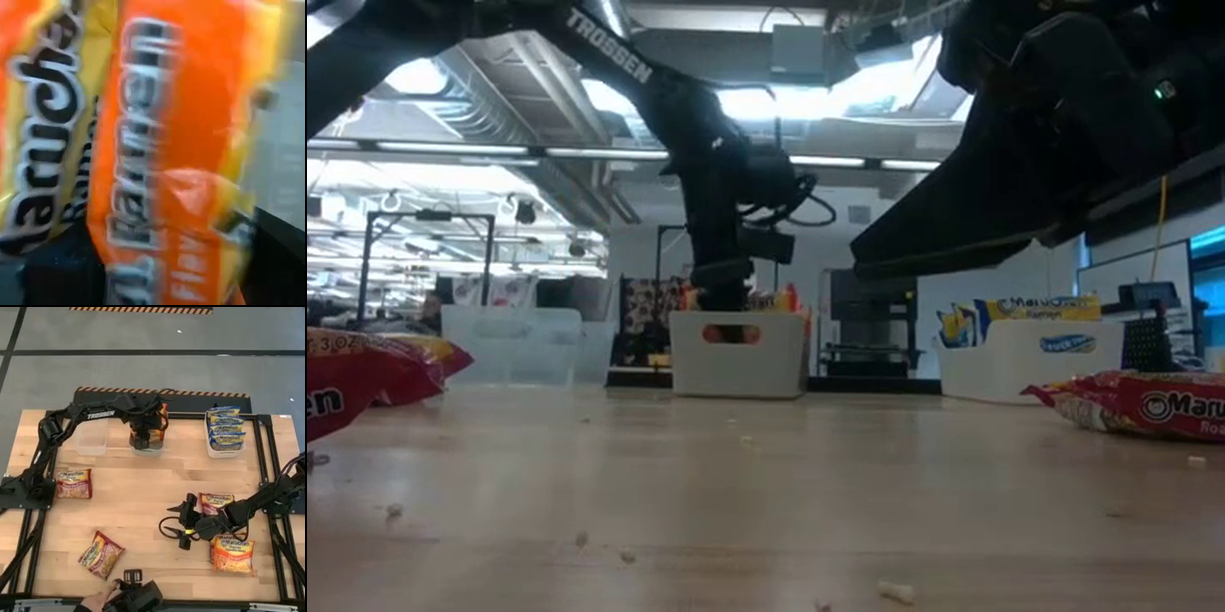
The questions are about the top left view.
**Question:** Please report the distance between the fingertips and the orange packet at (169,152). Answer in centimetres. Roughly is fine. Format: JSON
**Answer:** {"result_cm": 5}

